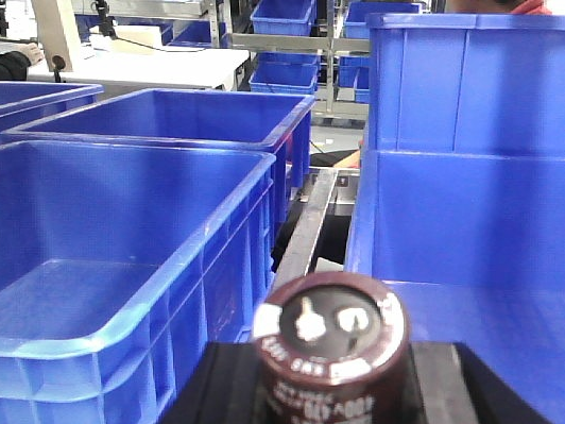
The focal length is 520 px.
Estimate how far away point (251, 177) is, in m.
0.509
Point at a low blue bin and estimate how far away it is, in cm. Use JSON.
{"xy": [52, 98], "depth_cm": 88.2}
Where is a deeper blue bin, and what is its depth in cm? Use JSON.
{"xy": [133, 255], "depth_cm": 65.9}
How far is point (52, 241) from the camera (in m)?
0.650
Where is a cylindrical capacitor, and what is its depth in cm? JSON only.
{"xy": [330, 332], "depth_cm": 9.7}
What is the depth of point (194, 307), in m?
0.366
